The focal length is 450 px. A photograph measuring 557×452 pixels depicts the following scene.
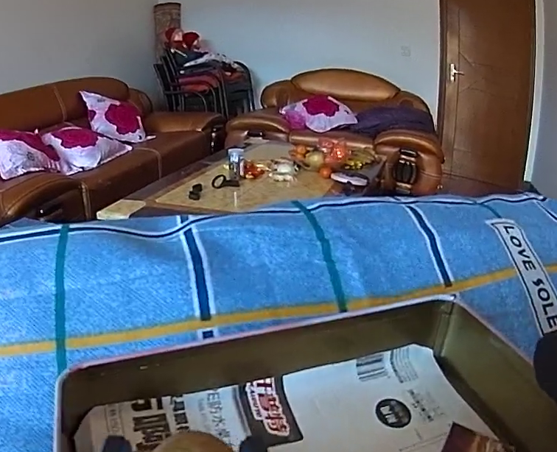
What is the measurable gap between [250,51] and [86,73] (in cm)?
153.2

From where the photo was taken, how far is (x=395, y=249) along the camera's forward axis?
0.927 feet

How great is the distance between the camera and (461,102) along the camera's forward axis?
3798mm

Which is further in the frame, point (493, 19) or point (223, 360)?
point (493, 19)

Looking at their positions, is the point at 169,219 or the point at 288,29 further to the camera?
the point at 288,29

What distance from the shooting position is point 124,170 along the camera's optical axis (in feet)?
7.26

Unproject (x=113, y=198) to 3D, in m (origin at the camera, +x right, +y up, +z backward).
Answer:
(-0.800, 0.157, -2.130)

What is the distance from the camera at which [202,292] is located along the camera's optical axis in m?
0.23

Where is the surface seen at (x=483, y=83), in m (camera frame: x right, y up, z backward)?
(1.891, 1.376, -3.688)

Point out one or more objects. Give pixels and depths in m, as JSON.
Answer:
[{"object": "pink outer wall", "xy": [248, 340], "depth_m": 0.193}]

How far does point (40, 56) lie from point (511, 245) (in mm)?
3205

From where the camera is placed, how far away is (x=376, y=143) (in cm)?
302.2

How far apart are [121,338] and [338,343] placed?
11.1 centimetres

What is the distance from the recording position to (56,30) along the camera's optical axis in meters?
2.80

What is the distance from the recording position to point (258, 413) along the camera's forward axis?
19.3 centimetres

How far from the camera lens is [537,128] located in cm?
365.5

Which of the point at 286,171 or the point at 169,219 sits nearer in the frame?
the point at 169,219

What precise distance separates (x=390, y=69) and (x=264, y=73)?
3.732 feet
